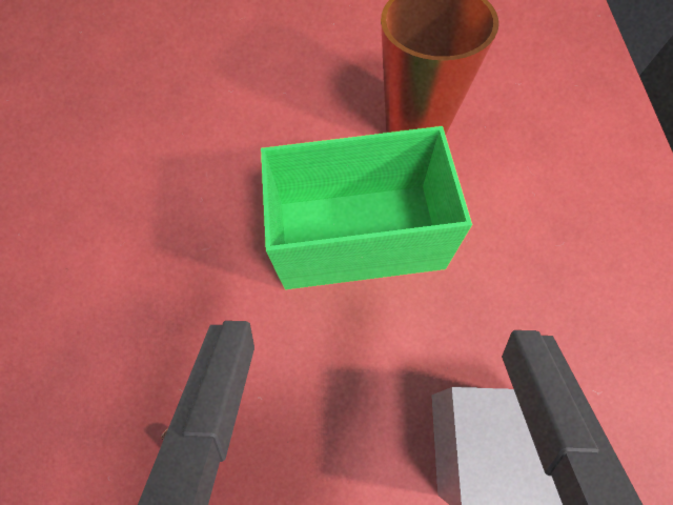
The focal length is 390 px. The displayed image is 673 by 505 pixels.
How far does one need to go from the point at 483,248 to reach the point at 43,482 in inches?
11.27

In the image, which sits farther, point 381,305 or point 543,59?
point 543,59

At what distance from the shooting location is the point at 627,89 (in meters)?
0.304

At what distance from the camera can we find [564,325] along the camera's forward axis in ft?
0.756

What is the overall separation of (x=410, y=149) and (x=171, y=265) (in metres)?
0.171

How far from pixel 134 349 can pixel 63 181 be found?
0.486ft

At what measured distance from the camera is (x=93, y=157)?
0.296 m

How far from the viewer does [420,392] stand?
21.8 cm

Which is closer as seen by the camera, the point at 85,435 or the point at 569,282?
the point at 85,435

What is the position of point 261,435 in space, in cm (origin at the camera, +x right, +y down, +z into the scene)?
(-4.1, 10.0, 21.2)

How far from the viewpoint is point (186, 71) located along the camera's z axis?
1.085ft

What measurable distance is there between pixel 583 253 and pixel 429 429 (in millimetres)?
150

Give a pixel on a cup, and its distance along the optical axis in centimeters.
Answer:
(432, 78), 21.5 centimeters

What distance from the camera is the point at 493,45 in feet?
1.081

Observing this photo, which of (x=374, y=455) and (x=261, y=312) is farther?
(x=261, y=312)

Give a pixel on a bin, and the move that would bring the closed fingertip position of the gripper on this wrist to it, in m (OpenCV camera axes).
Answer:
[362, 204], offset (0.005, -0.059, 0.150)

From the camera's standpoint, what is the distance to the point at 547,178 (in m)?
0.273

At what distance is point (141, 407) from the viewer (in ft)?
0.723

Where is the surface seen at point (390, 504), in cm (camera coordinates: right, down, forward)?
(2.8, 12.8, 19.7)

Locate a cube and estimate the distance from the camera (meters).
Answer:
(487, 450), 0.162 meters
